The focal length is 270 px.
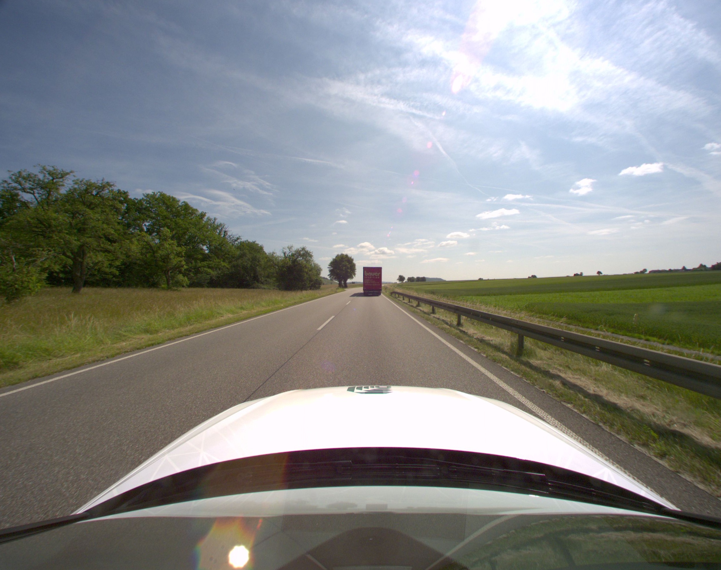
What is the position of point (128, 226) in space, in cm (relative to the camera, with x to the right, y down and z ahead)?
(-4836, -1139, 5503)

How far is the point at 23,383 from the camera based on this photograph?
15.2 ft

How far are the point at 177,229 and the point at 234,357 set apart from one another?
7053cm

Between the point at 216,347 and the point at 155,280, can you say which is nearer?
the point at 216,347

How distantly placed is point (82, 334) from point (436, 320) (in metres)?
11.4

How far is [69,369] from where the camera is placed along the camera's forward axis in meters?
5.37

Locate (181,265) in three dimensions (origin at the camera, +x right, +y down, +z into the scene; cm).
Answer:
(-2345, -220, 3445)

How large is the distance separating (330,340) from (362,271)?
28.5m

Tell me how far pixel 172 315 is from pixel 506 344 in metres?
13.8

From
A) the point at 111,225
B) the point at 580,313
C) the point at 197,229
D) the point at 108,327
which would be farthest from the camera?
the point at 197,229

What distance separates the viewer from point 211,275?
73.1m

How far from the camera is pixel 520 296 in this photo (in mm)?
41854

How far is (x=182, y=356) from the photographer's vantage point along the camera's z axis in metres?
6.13

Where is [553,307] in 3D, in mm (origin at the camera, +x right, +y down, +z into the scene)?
(16031, 2017, 22950)

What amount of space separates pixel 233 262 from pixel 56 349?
262 feet

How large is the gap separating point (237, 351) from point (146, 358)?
1.86 meters

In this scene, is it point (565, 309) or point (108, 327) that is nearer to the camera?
point (108, 327)

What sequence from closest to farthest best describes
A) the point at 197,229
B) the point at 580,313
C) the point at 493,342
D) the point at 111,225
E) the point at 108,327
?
the point at 493,342 → the point at 108,327 → the point at 580,313 → the point at 111,225 → the point at 197,229

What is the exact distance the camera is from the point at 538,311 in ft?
77.3

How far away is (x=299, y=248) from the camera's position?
47.6 metres

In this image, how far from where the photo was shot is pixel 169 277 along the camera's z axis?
1372 inches

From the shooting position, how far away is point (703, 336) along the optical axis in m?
12.2

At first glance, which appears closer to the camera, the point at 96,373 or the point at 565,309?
the point at 96,373
